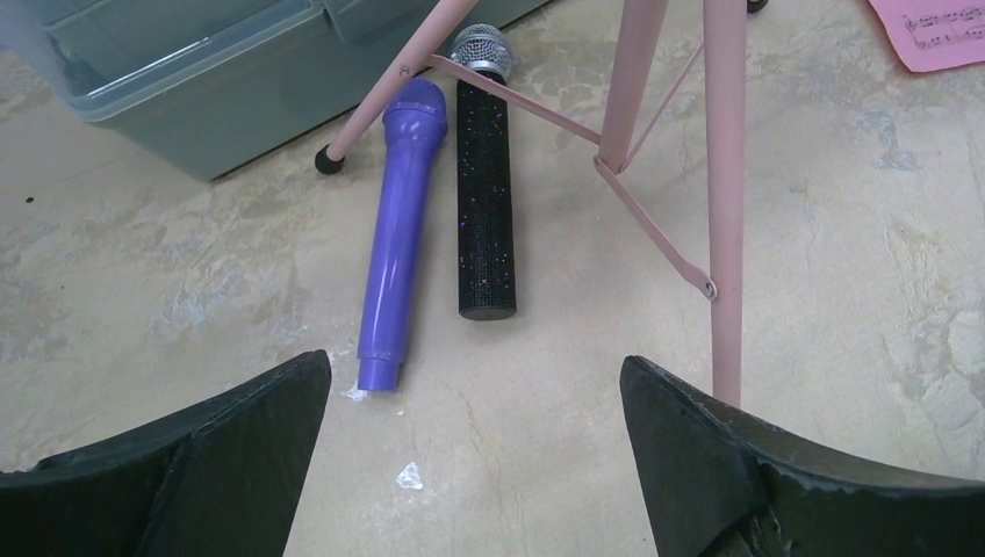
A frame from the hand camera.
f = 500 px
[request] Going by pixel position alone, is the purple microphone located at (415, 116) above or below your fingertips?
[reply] The purple microphone located at (415, 116) appears above the fingertips in the photo.
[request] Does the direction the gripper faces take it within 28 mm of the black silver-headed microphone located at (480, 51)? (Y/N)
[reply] N.
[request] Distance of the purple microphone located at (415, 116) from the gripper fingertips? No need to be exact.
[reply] Around 27 cm to the purple microphone located at (415, 116).
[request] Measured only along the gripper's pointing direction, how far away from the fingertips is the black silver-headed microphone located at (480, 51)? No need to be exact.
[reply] Still 30 cm.
